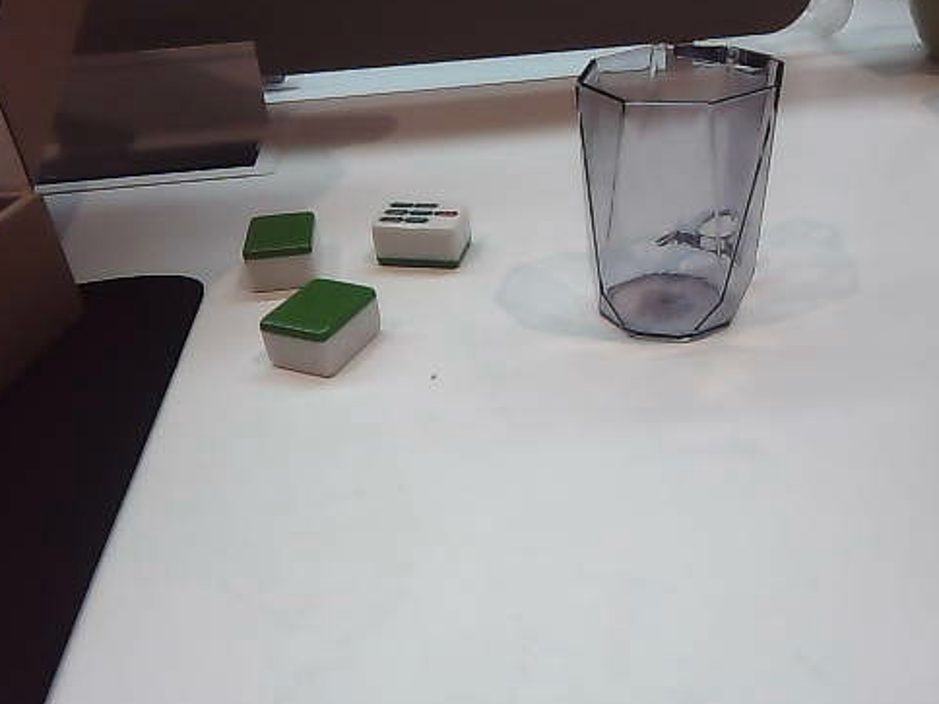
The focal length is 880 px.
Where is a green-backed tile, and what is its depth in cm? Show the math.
Position in the image: (276, 235)
Opposite edges: (245, 239), (312, 231)
Size in the image = sqrt((312 - 245)^2 + (239 - 231)^2) = 67 px
Physical size ≈ 3.3 cm
Distance = focal length * physical size / size in the image = 880 * 3.3 / 67 = 43.3 cm
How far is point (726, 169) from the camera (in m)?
0.335
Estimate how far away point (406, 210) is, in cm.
45.4
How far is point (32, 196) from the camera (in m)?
0.379
